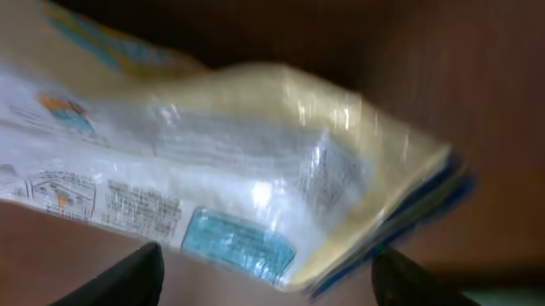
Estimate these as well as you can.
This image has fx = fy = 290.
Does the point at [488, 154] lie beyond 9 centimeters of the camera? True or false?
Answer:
true
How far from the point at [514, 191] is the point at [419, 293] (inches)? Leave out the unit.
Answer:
6
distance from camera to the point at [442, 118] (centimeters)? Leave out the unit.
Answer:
15
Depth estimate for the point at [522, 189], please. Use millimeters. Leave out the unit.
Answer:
167
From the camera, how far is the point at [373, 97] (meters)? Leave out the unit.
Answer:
0.14
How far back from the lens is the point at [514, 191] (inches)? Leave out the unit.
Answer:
7
